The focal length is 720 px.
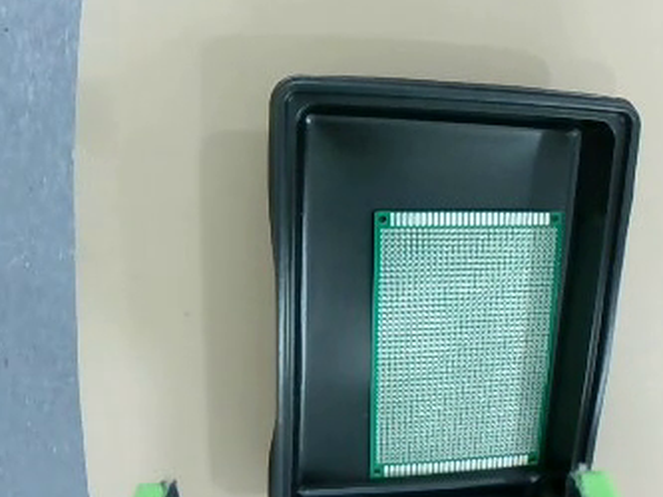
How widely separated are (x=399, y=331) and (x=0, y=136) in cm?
101.3

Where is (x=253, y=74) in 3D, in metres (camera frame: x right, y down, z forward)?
(-0.030, -0.066, 0.266)

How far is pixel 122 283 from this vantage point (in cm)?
27.7

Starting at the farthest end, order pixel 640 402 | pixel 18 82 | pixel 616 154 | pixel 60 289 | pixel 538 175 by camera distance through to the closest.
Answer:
pixel 60 289 > pixel 18 82 > pixel 640 402 > pixel 538 175 > pixel 616 154

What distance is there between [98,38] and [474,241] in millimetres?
168

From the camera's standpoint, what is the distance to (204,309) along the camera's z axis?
28.3cm

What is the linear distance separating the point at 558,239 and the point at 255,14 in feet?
0.498

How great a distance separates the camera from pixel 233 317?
28.5cm

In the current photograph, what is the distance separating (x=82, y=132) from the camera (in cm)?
26.4

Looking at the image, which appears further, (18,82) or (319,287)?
(18,82)

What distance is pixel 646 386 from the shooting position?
1.042 feet

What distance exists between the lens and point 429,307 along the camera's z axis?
292 millimetres

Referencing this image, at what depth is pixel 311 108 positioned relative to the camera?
247 mm

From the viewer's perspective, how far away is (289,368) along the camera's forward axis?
260 millimetres

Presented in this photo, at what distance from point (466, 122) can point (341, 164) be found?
51 mm

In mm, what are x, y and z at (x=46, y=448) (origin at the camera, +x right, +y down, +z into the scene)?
(-528, 363, 1220)

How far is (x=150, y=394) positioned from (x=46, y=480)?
1.117 m

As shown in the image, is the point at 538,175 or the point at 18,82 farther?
the point at 18,82

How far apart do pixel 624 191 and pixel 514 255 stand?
5.3cm

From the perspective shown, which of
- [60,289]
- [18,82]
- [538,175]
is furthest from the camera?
[60,289]

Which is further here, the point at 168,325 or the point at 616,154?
the point at 168,325

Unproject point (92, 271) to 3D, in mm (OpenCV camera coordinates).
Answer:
(-95, 9, 275)

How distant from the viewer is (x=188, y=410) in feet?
0.955
